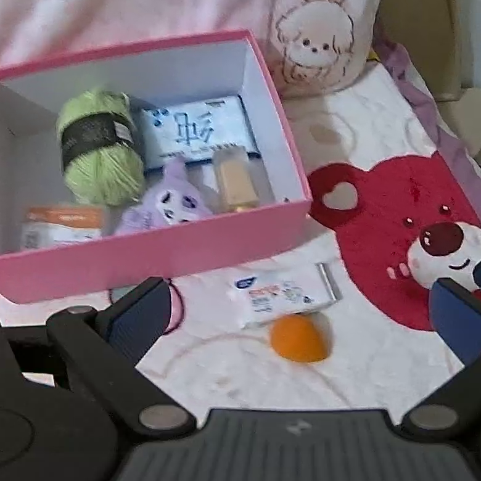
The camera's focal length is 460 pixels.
Which side of the green yarn ball at pixel (98, 143) do I nudge, left or right, so it ends up closer to the middle of the image?
1. right
2. left
-> 2
Would the centre of the photo get closer to the green yarn ball at pixel (98, 143) if the green yarn ball at pixel (98, 143) were nudged slightly rightward?
1. no
2. yes
-> 2
If this image had been mistakenly mirrored left-to-right, on which side of the orange-white card at pixel (60, 224) would the small white packet at pixel (282, 294) appear, left or right?
1. left
2. right
-> 1
If someone said the orange-white card at pixel (60, 224) is to the right of the small white packet at pixel (282, 294) in this photo, would they be wrong?
1. no
2. yes
-> 2
